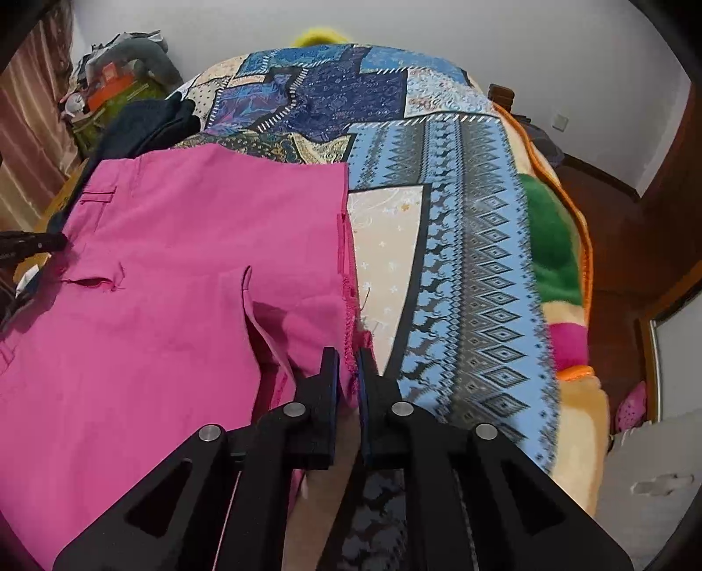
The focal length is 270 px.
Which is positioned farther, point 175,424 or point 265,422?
point 175,424

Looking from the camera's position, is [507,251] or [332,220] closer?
[507,251]

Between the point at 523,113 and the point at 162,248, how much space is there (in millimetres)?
1592

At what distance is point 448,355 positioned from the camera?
12.6 centimetres

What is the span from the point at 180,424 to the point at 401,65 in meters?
0.530

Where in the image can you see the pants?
(175,272)

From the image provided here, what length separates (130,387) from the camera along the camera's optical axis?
0.115m

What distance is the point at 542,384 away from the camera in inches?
3.86

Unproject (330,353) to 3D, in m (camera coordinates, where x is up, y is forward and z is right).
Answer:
(-0.026, 0.110, -0.005)

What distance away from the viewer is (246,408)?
0.115 meters

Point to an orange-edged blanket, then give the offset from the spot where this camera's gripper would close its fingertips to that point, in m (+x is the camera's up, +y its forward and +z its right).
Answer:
[553,245], offset (0.072, 0.034, 0.162)

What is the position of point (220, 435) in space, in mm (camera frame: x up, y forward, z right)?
(-41, 63, -35)

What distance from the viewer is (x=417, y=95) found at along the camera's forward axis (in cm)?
29.4

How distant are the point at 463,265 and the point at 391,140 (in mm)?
184

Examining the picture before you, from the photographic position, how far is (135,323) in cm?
13.5

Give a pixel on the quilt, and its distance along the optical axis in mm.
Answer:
(461, 219), 191 mm

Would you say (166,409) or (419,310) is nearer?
(166,409)

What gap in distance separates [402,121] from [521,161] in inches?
6.00

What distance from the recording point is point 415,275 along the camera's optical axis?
0.176m

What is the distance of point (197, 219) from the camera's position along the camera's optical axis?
8.07 inches
